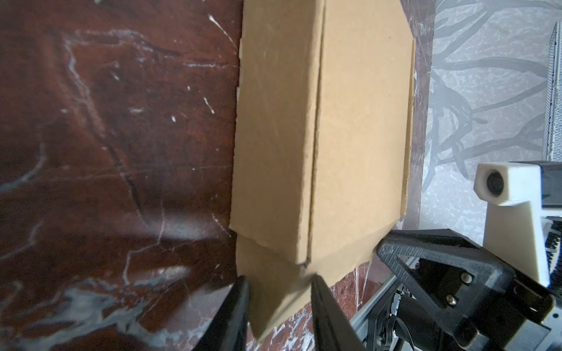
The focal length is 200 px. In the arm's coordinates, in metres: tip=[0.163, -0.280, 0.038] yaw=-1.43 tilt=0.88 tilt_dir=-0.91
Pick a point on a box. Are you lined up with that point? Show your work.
Box: pixel (359, 121)
Where the gripper would land, going straight down: (278, 288)
Offset right in the image ≈ 0.044 m
Offset up in the image ≈ 0.077 m
Image right, in the arm's axes = (cos(yaw), sin(yaw)) = (cos(-1.43), sin(-1.43)) = (0.140, -0.990)
Image up, in the arm's axes = (-sin(yaw), cos(yaw)) = (0.990, 0.140)
Move = offset right * image right + offset up * image up = 0.044 * (0.140, -0.990) + 0.077 * (0.990, 0.140) = (0.082, -0.033) m
Target = tip + move = (0.163, -0.280) + (0.082, -0.033) = (0.245, -0.313) m
Distance to move = sqrt(0.082^2 + (-0.033)^2) = 0.088 m
Lined up (within 0.02 m)? 0.088 >= 0.02, so no
